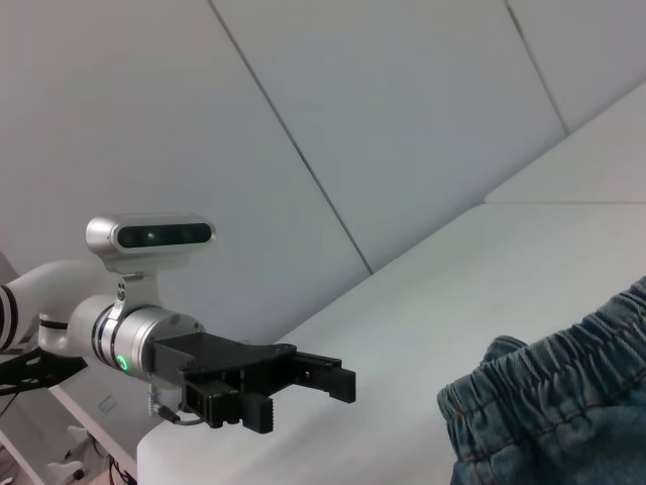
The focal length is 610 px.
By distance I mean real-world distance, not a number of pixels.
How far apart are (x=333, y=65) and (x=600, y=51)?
455mm

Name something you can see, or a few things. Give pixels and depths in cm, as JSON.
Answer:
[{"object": "waistband", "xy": [564, 393], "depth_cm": 29.2}]

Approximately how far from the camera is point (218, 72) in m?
0.812

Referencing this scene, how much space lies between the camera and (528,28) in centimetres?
94.9

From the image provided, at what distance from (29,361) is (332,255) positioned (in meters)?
0.859

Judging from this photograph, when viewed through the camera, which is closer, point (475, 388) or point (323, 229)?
point (475, 388)

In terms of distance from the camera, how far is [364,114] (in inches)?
34.88

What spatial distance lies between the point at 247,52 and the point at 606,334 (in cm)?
65.1

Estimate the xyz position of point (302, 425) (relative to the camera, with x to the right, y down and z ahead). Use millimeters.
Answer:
(-27, 179, 605)

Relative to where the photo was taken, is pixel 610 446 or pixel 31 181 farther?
pixel 31 181

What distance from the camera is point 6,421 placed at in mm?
2224

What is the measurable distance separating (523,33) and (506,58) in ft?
0.155

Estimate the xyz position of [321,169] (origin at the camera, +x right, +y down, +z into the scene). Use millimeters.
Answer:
(-11, -108, 877)

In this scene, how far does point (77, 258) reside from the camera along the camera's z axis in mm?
785

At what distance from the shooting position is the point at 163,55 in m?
0.786

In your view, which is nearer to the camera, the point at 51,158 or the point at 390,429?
the point at 390,429

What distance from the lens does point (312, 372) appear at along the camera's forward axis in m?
0.428

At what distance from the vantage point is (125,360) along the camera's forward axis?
0.477m
